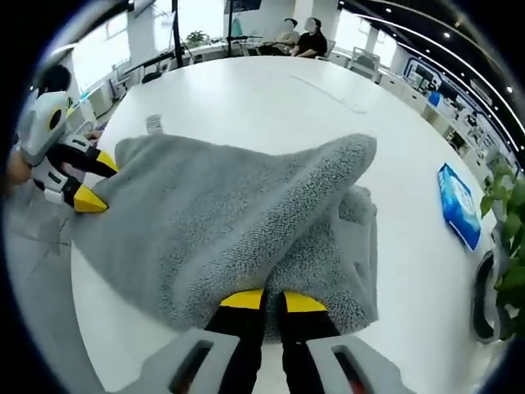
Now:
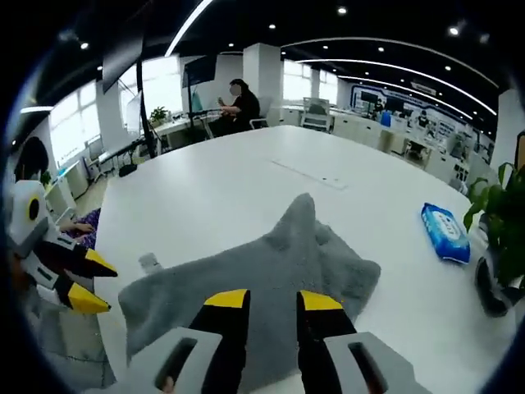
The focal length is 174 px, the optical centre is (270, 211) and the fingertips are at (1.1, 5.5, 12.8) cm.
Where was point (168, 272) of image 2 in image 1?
[166, 137]
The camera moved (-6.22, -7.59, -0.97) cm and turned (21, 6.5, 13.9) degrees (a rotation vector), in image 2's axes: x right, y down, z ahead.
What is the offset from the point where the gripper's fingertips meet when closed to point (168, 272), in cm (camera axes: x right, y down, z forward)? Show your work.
In image 1: (166, 137)
Lens distortion: too large to triangulate
Depth: about 20.7 cm
Right of the camera: about -14.5 cm
Down from the camera: about 8.7 cm
From the fingertips = (right, down, depth) - fingertips = (-14.5, 8.7, 20.7) - (1.1, 5.5, 12.8) = (-15.6, 3.2, 7.9) cm
Between the fingers? no
